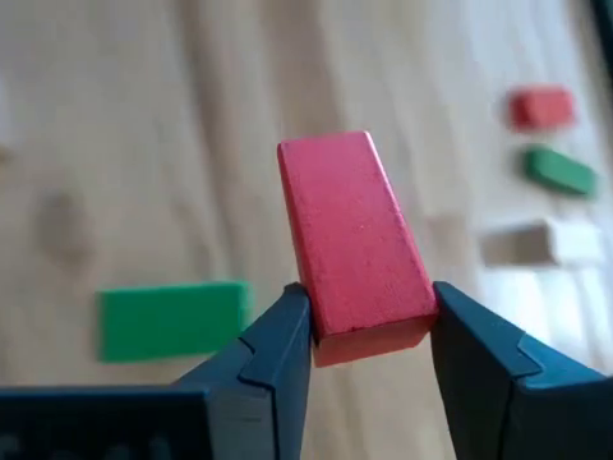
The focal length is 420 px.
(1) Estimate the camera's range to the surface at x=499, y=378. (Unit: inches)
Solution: 2.5 in
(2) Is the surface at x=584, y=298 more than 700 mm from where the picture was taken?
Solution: no
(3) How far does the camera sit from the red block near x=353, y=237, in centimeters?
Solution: 10.5 cm
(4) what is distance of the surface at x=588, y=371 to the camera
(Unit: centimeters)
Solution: 6.1 cm
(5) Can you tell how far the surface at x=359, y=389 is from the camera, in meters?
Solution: 0.226 m
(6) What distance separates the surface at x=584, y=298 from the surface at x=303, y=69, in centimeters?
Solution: 28.5 cm
